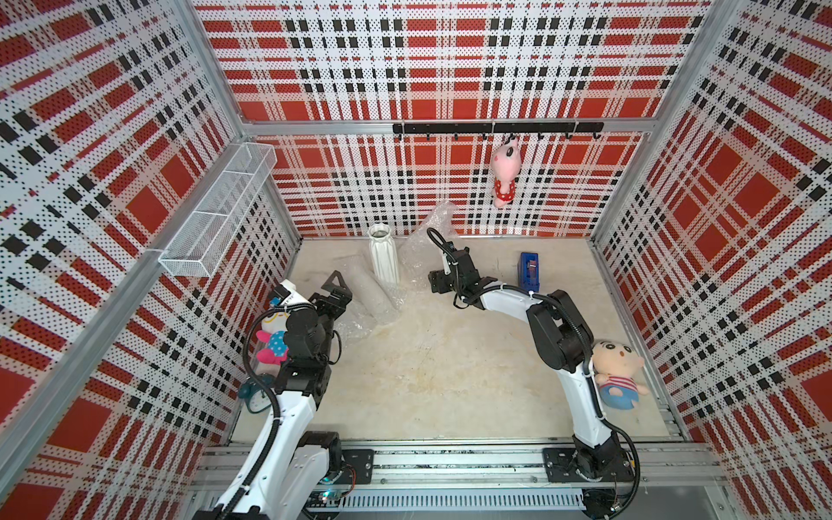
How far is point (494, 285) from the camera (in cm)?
75.1
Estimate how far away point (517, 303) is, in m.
0.657
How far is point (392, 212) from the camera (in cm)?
120.6
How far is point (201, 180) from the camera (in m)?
0.774
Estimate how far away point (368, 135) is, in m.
0.960
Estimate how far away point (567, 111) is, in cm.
90.5
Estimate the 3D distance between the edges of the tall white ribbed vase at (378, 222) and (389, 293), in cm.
23.3
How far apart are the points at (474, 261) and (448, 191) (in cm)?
27.2
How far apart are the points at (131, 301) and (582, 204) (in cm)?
126.5
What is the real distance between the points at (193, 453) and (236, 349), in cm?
26.0
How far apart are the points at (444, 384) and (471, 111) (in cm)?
76.9
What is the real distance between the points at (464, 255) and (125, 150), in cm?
71.3
